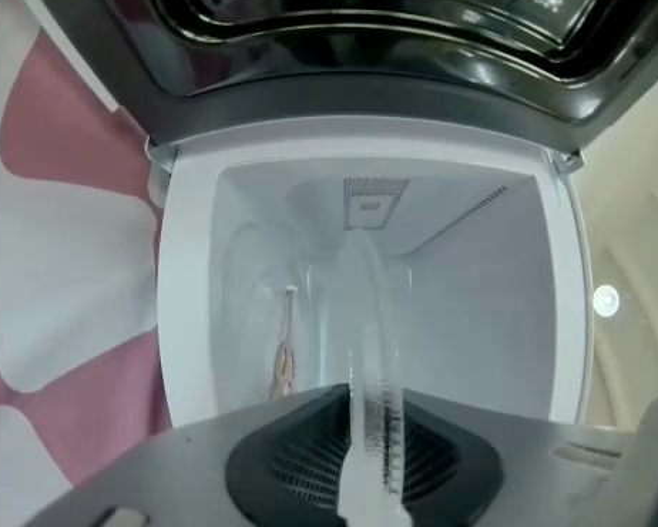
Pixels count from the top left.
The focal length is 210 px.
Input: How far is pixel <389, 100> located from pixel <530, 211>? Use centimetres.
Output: about 10.1 cm
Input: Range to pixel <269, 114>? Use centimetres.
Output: about 8.5 cm
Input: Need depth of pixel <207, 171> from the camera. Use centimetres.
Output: about 10.3 cm
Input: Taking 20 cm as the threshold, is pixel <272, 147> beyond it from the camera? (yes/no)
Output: no
